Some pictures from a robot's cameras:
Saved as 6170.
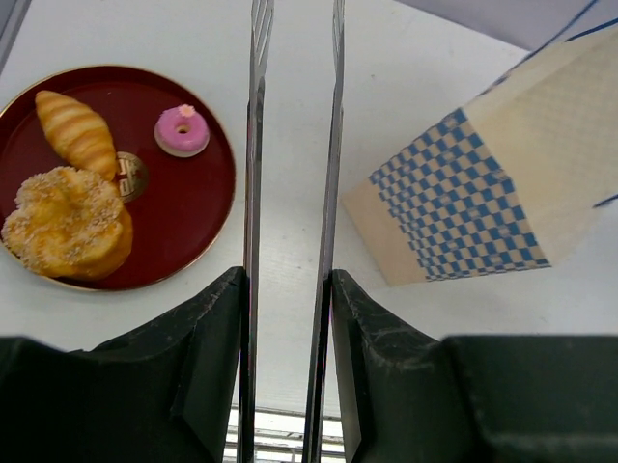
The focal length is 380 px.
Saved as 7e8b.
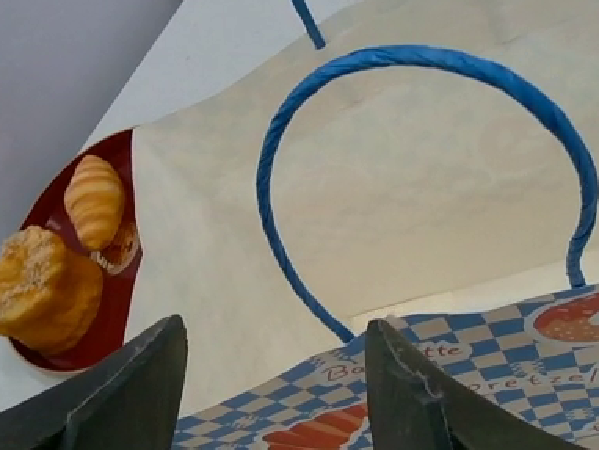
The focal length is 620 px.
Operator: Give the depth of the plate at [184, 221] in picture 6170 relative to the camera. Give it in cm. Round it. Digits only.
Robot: 51
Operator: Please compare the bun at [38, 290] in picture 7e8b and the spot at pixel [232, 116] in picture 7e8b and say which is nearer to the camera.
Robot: spot at pixel [232, 116] in picture 7e8b
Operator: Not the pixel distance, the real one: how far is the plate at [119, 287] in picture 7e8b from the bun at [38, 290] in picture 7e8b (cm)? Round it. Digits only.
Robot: 9
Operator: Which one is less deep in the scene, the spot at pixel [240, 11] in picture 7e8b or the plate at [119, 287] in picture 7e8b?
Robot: plate at [119, 287] in picture 7e8b
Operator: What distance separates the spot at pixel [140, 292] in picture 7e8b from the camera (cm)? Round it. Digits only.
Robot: 25
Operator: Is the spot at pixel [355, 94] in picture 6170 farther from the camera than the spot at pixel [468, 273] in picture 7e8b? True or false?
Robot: True.
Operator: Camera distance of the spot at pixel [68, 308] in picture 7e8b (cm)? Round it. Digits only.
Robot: 62
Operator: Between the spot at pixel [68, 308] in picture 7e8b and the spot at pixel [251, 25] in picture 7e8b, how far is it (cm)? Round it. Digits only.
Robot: 40
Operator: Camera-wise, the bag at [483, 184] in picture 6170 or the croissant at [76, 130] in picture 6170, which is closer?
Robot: bag
